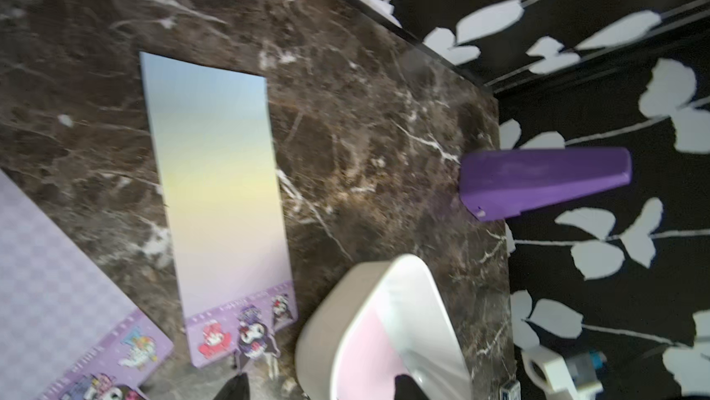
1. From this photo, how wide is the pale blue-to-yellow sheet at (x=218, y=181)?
3.7 inches wide.
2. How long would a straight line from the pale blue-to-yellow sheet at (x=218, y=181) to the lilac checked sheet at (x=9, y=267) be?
Straight line: 4.9 inches.
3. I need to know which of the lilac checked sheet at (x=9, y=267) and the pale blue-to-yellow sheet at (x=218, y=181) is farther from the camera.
That's the pale blue-to-yellow sheet.
